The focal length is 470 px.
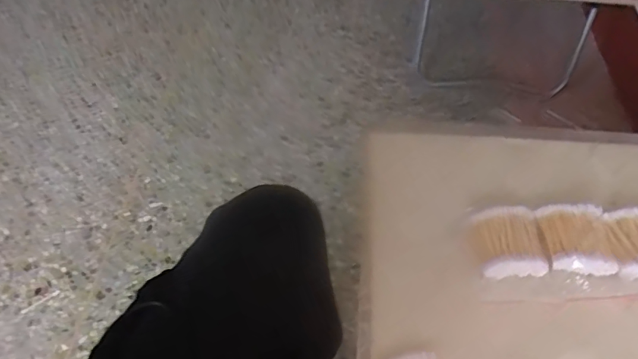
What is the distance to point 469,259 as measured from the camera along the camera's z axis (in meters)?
0.48

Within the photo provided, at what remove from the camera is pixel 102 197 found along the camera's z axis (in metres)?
1.06

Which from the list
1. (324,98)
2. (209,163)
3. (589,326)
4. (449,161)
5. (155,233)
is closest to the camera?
(589,326)

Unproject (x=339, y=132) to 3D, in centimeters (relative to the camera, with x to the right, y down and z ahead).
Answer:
(5.2, -11.9, 118.8)

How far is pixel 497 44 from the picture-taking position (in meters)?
1.28

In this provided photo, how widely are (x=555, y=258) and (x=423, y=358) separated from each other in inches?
6.78

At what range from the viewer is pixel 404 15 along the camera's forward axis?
146.3 centimetres

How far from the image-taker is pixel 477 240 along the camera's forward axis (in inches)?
19.50

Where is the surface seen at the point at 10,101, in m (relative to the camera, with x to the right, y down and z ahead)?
(-0.852, -0.216, 1.303)

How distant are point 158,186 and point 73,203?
7.26 inches

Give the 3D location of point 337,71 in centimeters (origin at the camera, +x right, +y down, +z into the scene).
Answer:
(5.2, -30.8, 134.3)

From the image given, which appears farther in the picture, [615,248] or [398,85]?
[398,85]

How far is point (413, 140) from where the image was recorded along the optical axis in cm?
58.6

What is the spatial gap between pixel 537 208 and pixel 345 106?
30.55 inches

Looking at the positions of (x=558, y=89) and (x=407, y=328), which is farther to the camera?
(x=558, y=89)

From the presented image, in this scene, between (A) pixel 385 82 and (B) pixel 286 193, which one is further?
(A) pixel 385 82

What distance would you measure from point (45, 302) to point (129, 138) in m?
0.43

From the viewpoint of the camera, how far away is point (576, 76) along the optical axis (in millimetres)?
1200

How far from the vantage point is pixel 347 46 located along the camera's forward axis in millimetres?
1392

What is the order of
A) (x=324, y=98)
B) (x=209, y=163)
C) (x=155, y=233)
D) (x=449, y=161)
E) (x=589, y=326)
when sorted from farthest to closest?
(x=324, y=98)
(x=209, y=163)
(x=155, y=233)
(x=449, y=161)
(x=589, y=326)

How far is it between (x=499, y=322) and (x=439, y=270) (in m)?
0.07

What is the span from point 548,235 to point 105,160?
3.218 feet

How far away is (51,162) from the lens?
1121 millimetres
